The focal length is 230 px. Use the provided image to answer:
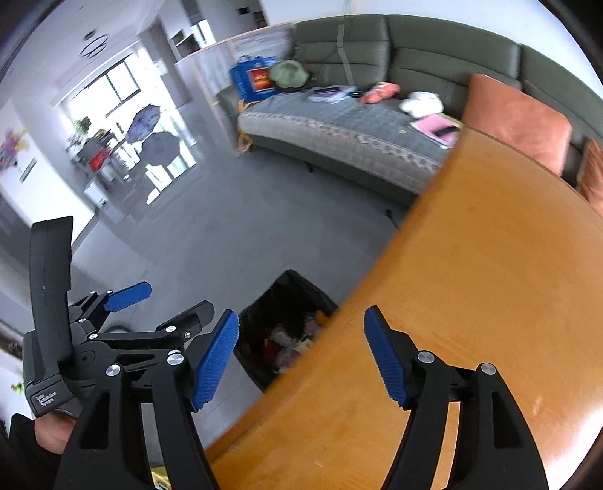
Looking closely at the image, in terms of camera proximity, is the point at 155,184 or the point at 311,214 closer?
the point at 311,214

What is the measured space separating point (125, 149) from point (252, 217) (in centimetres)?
339.3

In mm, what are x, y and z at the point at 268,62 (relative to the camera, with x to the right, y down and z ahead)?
(-231, -1344, 1196)

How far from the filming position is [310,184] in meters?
1.326

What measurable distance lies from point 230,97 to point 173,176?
1065 mm

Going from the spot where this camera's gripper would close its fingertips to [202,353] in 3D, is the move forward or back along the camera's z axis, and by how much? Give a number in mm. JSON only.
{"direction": "back", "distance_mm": 50}

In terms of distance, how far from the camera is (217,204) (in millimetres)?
1448

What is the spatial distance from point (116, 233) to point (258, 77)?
1873mm

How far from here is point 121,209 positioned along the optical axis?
194.3 cm

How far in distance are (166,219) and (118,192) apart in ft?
5.534

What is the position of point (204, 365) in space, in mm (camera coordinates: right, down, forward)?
(-37, 42, 75)

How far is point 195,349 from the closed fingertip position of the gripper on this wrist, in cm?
6.5

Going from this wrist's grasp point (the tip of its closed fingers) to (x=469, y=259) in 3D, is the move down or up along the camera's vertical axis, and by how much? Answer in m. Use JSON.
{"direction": "up", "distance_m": 0.030}

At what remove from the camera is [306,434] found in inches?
6.30

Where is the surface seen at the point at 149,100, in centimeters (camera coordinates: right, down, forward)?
(-313.3, -314.5, 317.2)

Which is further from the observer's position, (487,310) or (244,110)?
(244,110)

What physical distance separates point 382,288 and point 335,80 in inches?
57.87

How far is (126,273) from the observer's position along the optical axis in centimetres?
134.1

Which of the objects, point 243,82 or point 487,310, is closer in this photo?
point 487,310

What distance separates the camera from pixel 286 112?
1067 mm

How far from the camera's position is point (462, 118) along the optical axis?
0.729m

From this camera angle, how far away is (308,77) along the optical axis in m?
1.179

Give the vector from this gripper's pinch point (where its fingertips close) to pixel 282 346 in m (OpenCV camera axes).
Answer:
(-0.074, 0.312, 0.692)

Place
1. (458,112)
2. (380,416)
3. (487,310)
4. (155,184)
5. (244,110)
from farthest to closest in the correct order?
(155,184) > (244,110) > (458,112) > (487,310) > (380,416)

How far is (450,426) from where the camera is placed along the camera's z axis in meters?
0.131

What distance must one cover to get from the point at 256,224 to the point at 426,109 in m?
1.057

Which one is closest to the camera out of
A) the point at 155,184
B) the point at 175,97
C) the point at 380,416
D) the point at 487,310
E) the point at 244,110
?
the point at 380,416
